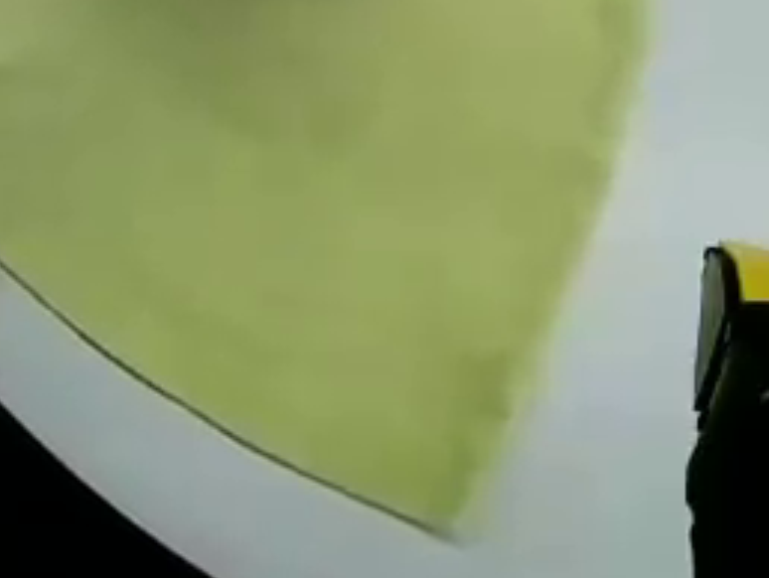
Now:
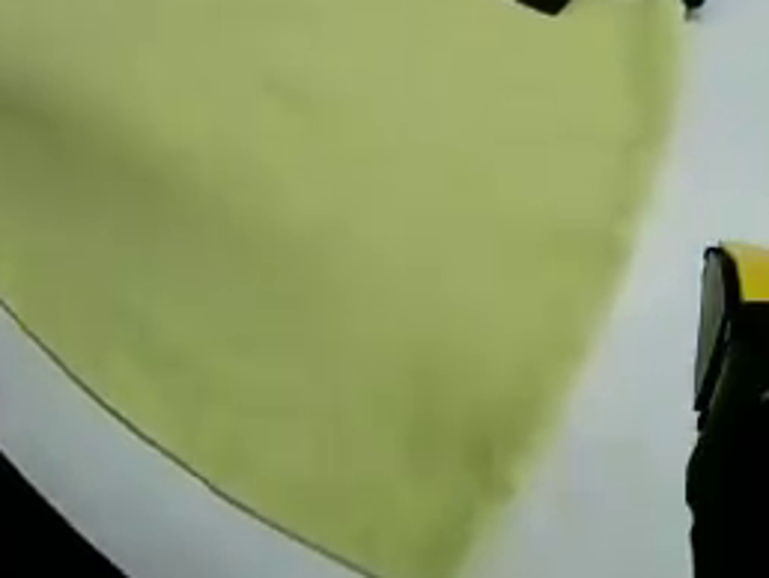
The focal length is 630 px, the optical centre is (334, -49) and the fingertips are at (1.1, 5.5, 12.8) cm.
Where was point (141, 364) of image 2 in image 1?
[157, 321]
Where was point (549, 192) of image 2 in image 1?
[527, 122]
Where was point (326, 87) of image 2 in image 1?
[308, 39]
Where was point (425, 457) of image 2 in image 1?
[427, 391]
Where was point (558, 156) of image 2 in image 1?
[534, 88]
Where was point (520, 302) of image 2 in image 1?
[507, 231]
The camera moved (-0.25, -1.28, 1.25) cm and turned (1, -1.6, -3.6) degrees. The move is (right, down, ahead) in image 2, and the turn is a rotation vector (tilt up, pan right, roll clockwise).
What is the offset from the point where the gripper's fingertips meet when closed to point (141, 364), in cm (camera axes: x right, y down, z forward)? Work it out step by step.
In image 1: (157, 321)
Lens distortion: too large to triangulate
Depth ~ 17.2 cm
Right of the camera ~ -6.5 cm
Down from the camera ~ 14.0 cm
Offset = (right, down, depth) - fingertips = (-6.5, 14.0, 17.2) - (1.1, 5.5, 12.8) = (-7.6, 8.5, 4.4) cm
Between the fingers? no
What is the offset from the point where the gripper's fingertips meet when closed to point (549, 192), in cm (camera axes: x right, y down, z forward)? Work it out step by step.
In image 1: (527, 122)
Lens distortion: too large to triangulate
Depth ~ 19.2 cm
Right of the camera ~ 7.2 cm
Down from the camera ~ 8.1 cm
Offset = (right, down, depth) - fingertips = (7.2, 8.1, 19.2) - (1.1, 5.5, 12.8) = (6.1, 2.6, 6.4) cm
Between the fingers? no
